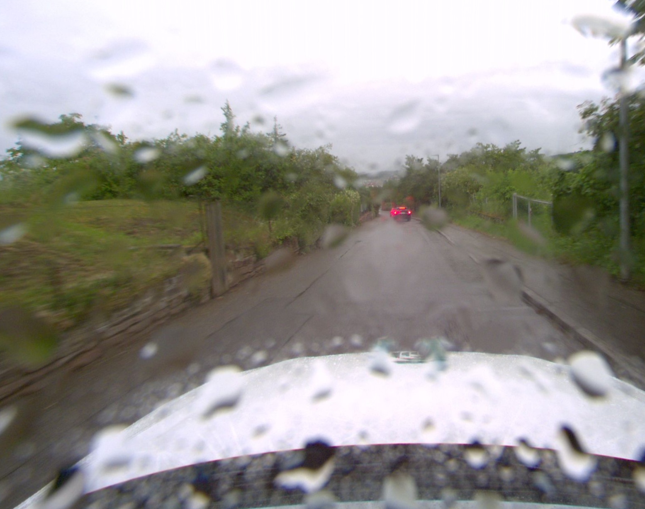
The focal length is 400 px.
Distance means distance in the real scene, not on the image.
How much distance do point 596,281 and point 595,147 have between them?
248 cm

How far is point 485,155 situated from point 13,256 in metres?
36.1

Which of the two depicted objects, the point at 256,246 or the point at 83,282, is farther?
the point at 256,246

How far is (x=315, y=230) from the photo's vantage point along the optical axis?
45.3ft

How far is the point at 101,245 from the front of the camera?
24.4 ft

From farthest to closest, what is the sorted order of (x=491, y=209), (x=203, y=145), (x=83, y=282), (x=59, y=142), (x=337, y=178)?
(x=59, y=142) > (x=491, y=209) > (x=337, y=178) > (x=203, y=145) > (x=83, y=282)

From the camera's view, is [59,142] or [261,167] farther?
[59,142]

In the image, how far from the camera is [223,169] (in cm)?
1414

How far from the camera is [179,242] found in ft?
27.4

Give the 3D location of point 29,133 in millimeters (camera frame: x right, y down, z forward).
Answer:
(-19689, -8569, 31656)

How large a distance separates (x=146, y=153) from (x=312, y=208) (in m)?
6.92

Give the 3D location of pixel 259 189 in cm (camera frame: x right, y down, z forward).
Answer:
(-226, -254, 1601)

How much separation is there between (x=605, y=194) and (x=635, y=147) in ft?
3.93

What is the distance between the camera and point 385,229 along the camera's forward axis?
86.7ft

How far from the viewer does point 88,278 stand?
5996 millimetres

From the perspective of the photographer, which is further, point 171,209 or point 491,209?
point 491,209

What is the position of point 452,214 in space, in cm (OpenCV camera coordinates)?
(946, -282, 2784)

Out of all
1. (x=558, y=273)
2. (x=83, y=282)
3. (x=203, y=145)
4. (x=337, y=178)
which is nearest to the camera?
(x=83, y=282)

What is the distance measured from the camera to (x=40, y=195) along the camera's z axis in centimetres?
1193

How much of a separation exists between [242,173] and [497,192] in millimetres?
10259

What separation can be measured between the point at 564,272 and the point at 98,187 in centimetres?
1685

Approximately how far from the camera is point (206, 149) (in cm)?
1386

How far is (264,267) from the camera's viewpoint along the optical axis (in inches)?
392
